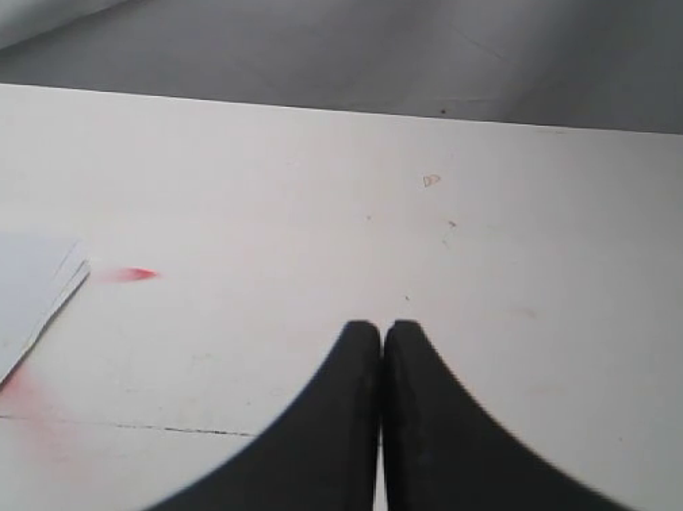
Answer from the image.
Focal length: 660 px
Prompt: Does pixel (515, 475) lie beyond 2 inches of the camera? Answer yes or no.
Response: yes

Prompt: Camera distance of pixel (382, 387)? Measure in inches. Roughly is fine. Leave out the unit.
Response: 4

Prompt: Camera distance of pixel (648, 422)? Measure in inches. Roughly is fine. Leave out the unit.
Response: 14

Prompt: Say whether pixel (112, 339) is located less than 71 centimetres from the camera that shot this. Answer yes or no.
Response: yes

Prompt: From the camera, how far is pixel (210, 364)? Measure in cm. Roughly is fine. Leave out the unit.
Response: 38

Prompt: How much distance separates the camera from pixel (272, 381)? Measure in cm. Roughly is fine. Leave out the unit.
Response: 37

